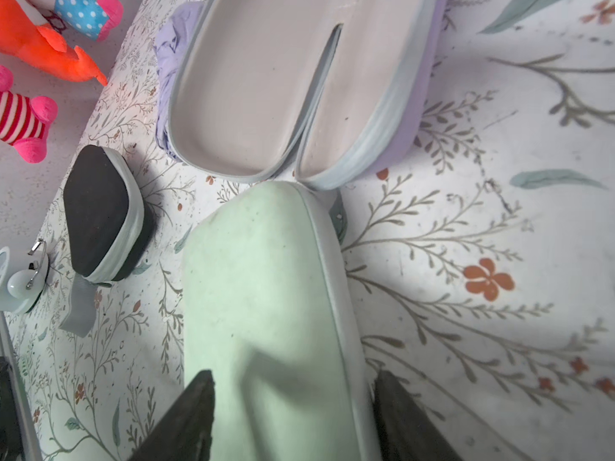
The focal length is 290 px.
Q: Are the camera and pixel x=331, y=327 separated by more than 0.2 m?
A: no
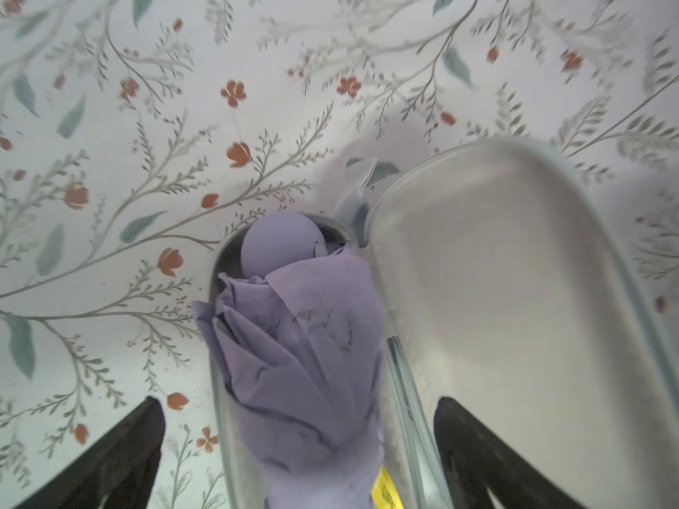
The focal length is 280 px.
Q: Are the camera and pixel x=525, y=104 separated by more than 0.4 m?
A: no
